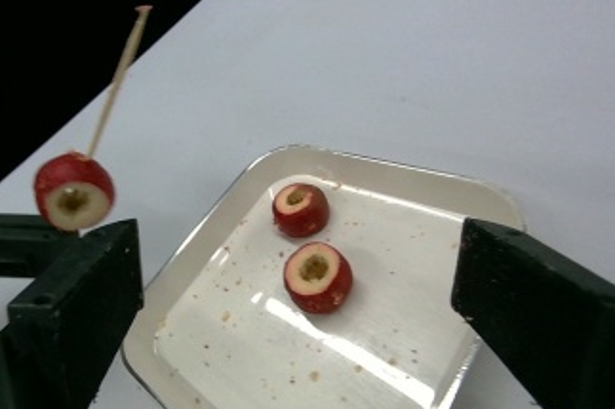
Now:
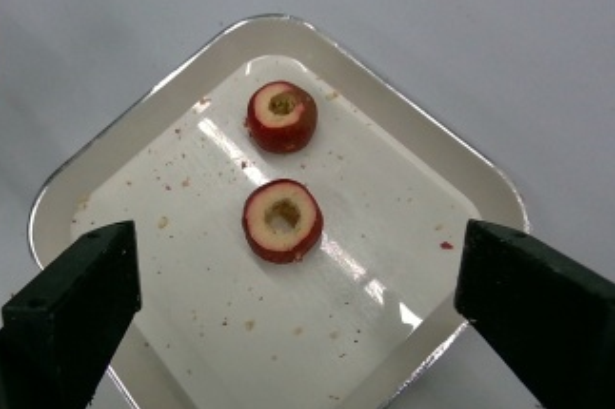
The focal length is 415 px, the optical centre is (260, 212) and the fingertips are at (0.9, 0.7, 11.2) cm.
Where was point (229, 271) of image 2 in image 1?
[287, 336]
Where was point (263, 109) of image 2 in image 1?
[282, 204]
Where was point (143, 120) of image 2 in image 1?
[198, 248]
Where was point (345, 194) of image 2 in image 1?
[367, 248]
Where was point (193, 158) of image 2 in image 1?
[241, 263]
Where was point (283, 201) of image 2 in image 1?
[313, 259]
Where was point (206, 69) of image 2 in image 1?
[238, 201]
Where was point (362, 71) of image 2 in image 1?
[350, 157]
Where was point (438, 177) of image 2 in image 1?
[441, 211]
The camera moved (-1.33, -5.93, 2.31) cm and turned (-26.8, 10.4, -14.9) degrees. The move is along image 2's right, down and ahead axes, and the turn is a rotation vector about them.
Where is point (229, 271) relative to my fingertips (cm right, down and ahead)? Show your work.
Same point in image 1: (287, 336)
Lens distortion: small
With the camera's turn undone = (287, 336) rotated by (26.8, -10.4, 14.9) degrees = (204, 132)
Shift in y = 132 − 271 = -139 px
Pixels from centre = 132 − 212 = -80 px
Depth = (focal length × move down − pixels from centre × move ahead) / shift = (415 × (-5.93) − (-80) × 2.31) / (-139) = (-2460.95 − (-184.8)) / (-139) = -2276.15 / (-139) = 16.4 cm
Right of the camera = (x − centre x) × depth / focal length = (229 − 260) × 16.4 / 415 = -1.2 cm
Down from the camera = (y − centre y) × depth / focal length = (271 − 212) × 16.4 / 415 = 2.3 cm
Offset = (right, down, depth) − fingertips = (-1.2, 2.3, 16.4) − (0.9, 0.7, 11.2) = (-2.1, 1.6, 5.2) cm
Between the fingers? no
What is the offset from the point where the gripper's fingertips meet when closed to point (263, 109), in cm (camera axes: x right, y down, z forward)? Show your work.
Same point in image 1: (282, 204)
Lens distortion: small
With the camera's turn undone = (282, 204) rotated by (26.8, -10.4, 14.9) degrees = (233, -10)
Shift in y = -10 − 109 = -119 px
Pixels from centre = -10 − 212 = -222 px
Depth = (focal length × move down − pixels from centre × move ahead) / shift = (415 × (-5.93) − (-222) × 2.31) / (-119) = (-2460.95 − (-512.82)) / (-119) = -1948.13 / (-119) = 16.4 cm
Right of the camera = (x − centre x) × depth / focal length = (263 − 260) × 16.4 / 415 = 0.1 cm
Down from the camera = (y − centre y) × depth / focal length = (109 − 212) × 16.4 / 415 = -4.1 cm
Offset = (right, down, depth) − fingertips = (0.1, -4.1, 16.4) − (0.9, 0.7, 11.2) = (-0.8, -4.8, 5.2) cm
Between the fingers? no
